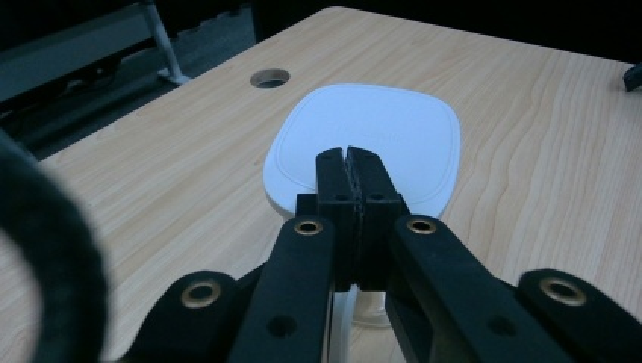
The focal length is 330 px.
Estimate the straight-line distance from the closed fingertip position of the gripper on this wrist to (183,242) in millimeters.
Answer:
182

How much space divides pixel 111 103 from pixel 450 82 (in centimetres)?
173.0

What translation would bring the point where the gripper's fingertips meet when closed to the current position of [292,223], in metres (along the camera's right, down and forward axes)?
(-0.017, 0.008, -0.033)

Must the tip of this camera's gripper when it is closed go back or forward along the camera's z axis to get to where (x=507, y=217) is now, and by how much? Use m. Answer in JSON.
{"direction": "forward", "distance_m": 0.137}

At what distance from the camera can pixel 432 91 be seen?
1.223 feet

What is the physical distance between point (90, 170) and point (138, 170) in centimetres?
4.9

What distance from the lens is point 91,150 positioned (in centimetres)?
33.1

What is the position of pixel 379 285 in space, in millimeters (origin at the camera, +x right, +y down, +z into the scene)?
(16, 28, 89)

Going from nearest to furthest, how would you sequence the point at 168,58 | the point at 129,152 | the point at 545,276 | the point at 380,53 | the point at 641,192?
the point at 545,276 < the point at 641,192 < the point at 129,152 < the point at 380,53 < the point at 168,58

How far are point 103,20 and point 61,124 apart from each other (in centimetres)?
54.1

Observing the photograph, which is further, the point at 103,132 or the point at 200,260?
the point at 103,132

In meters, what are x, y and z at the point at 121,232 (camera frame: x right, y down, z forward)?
(-0.157, 0.040, 0.257)

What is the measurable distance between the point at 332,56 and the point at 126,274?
0.352 meters

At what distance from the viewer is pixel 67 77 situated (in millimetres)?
1609

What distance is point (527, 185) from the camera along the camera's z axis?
268mm

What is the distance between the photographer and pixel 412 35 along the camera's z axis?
1.564 feet

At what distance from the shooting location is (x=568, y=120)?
325 mm

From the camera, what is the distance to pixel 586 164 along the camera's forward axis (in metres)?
0.281

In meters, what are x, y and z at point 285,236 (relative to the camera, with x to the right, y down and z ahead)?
(-0.008, 0.012, 0.073)

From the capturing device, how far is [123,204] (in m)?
0.277

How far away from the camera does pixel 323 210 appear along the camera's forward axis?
0.084 meters

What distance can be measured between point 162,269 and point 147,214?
60mm

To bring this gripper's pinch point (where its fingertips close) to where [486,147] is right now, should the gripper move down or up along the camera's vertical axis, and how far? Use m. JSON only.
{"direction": "up", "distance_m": 0.034}

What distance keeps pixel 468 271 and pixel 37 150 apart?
1.810 metres

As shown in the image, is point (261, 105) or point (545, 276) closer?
point (545, 276)

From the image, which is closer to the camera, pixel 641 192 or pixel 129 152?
pixel 641 192

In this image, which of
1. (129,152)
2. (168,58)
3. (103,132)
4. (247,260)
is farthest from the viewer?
(168,58)
